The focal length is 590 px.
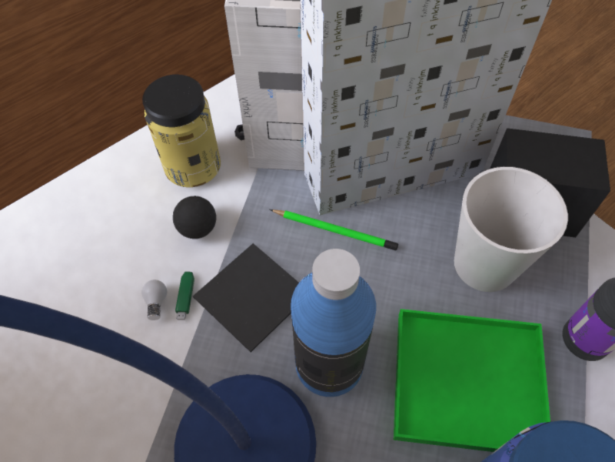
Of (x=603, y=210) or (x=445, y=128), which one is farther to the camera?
(x=603, y=210)

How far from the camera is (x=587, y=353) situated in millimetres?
514

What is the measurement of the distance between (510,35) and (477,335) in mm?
258

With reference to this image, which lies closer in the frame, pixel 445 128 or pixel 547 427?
pixel 547 427

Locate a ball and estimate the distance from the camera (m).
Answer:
(194,217), 0.564 m

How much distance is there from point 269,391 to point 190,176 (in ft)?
0.78

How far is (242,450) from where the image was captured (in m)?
0.47

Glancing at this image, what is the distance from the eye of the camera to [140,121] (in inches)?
37.51

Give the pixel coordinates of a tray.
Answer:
(467, 379)

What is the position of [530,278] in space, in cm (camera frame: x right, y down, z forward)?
(21.5, 4.5, 56.8)

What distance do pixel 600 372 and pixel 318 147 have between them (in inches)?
12.55

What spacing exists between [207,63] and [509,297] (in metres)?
0.64

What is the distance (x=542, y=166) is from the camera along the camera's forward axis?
0.54 metres

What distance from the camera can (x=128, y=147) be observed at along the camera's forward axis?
2.163ft

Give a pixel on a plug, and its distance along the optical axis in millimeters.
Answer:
[184,295], 556 millimeters

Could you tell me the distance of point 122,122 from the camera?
0.93m

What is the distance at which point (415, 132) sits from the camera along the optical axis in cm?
53.6

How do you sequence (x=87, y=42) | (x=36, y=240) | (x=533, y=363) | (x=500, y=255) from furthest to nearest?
(x=87, y=42)
(x=36, y=240)
(x=533, y=363)
(x=500, y=255)

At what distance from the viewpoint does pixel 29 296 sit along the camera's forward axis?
56.5cm

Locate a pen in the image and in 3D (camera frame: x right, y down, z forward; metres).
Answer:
[337, 229], at (0.030, -0.001, 0.589)

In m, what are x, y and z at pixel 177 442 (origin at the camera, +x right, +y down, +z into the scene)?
(-0.104, 0.170, 0.476)
